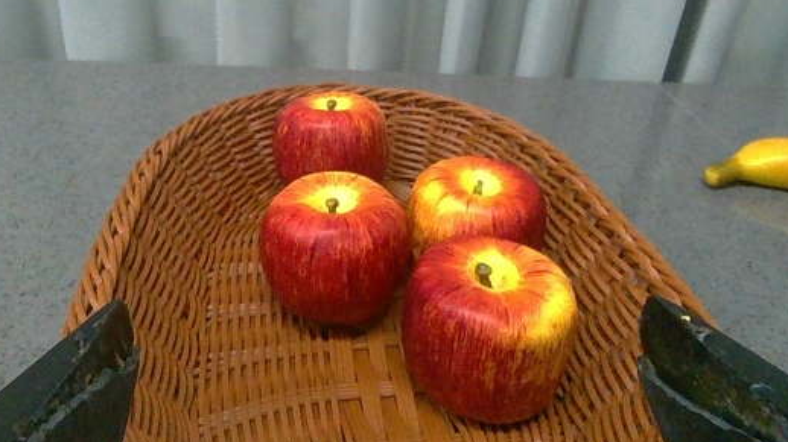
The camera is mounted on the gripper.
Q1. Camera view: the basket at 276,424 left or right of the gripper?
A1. The basket at 276,424? left.

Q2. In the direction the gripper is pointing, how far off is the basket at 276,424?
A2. Close to 8.4 cm.

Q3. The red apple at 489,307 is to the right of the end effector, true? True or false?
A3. True.

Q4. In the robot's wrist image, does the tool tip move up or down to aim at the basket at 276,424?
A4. Down, in the image.

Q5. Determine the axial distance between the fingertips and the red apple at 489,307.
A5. Roughly 9.1 cm ahead of the tips.

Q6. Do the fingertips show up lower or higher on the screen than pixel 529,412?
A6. In the image, the fingertips appear higher than pixel 529,412.

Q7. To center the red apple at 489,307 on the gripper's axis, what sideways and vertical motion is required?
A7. Move 5.3 cm to the right and 8.2 cm down.

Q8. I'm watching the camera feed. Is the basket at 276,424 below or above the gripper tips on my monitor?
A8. In the image, the basket at 276,424 is below the gripper tips.

